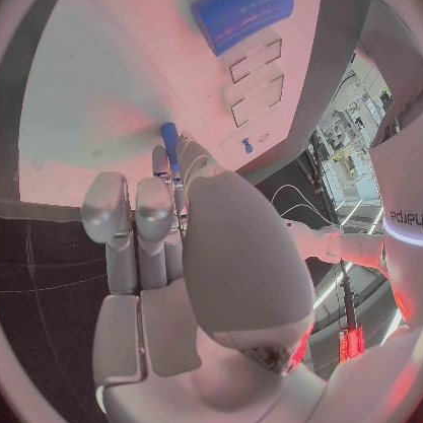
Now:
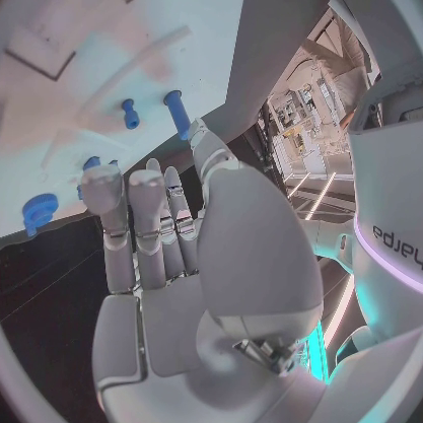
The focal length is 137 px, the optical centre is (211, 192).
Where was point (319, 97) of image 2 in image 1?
[365, 115]
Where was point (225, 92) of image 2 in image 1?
[287, 131]
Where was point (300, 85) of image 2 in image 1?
[346, 104]
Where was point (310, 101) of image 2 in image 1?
[358, 120]
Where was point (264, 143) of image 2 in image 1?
[314, 167]
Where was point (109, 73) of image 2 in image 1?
[242, 124]
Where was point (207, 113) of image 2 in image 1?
[274, 144]
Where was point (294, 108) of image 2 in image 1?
[343, 128]
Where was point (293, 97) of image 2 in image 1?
[341, 118]
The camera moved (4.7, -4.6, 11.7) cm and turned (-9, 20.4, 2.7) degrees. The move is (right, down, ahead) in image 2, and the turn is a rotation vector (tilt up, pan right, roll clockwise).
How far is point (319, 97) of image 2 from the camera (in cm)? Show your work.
Same point in image 1: (365, 115)
Lens distortion: too large to triangulate
Depth by eye ≈ 189.4 cm
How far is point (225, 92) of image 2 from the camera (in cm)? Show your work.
Same point in image 1: (287, 131)
Lens distortion: too large to triangulate
Depth by eye ≈ 20.9 cm
